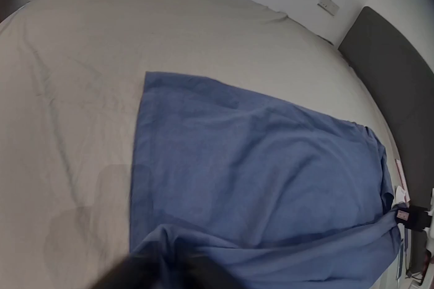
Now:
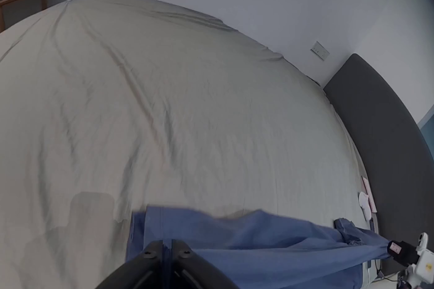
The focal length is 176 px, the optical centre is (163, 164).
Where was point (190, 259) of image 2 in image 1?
on the gripper
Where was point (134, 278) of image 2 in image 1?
on the gripper
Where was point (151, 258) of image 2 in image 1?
on the gripper
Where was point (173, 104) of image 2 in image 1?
[111, 179]
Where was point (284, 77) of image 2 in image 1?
[299, 44]
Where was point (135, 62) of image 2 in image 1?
[54, 93]
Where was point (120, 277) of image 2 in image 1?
on the gripper
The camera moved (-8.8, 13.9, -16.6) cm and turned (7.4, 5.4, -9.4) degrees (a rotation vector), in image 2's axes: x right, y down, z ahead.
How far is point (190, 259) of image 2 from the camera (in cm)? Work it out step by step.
In image 1: it moves with the camera, so can't triangulate
Estimated depth ≈ 8.1 cm
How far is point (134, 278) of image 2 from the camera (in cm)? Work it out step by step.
In image 1: it moves with the camera, so can't triangulate
Estimated depth ≈ 6.6 cm
